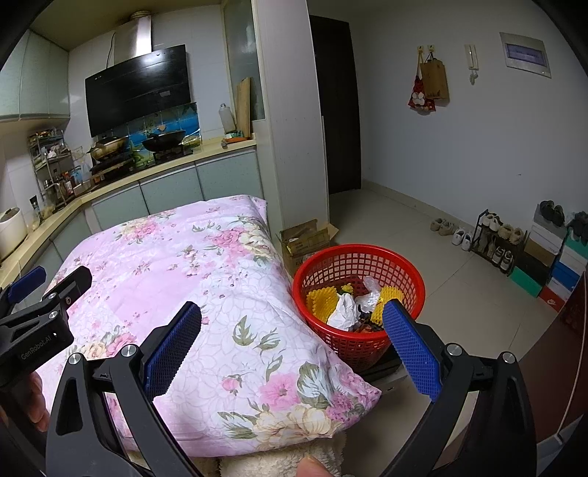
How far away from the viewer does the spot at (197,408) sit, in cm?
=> I'd say 16.9 centimeters.
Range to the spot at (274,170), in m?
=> The camera is 1.165 meters from the spot at (274,170).
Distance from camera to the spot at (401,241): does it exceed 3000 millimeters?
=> no
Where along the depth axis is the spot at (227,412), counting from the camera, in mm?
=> Close to 167 millimeters.
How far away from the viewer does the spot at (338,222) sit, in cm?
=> Around 189.3 centimeters.
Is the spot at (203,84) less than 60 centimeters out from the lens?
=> no
